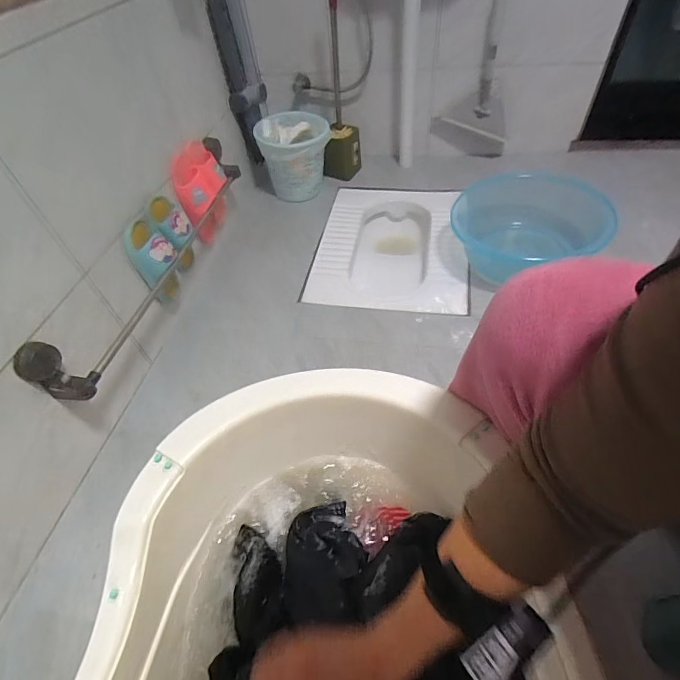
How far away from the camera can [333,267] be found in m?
1.133

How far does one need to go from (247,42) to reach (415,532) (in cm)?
136.0

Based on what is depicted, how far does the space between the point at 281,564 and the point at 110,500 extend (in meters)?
0.371

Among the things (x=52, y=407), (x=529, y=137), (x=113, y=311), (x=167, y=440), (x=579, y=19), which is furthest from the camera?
(x=529, y=137)

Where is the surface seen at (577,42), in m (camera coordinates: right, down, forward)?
(0.697, -0.873, 1.154)

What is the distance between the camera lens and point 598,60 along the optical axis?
1.208 m

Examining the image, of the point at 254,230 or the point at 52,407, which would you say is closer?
the point at 52,407

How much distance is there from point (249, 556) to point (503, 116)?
1.434 metres

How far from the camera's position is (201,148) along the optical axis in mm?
1025

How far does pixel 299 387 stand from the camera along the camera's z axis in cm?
60.0

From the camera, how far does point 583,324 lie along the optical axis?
29.4 centimetres

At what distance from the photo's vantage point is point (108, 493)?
2.392ft

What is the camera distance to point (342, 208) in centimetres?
132.0

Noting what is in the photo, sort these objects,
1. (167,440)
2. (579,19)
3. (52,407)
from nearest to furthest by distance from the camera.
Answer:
(167,440) < (52,407) < (579,19)

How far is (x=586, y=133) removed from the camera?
131.8 cm

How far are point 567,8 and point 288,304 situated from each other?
1.115 meters

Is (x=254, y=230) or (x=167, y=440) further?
(x=254, y=230)

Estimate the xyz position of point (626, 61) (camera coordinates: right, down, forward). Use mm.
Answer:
(908, -880, 1246)

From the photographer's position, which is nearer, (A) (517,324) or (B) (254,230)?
(A) (517,324)

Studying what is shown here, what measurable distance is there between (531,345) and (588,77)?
140.2cm

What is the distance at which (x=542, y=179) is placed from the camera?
1067 mm

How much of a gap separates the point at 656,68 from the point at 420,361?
51.64 inches

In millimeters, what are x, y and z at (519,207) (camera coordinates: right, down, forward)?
(504, -371, 1101)
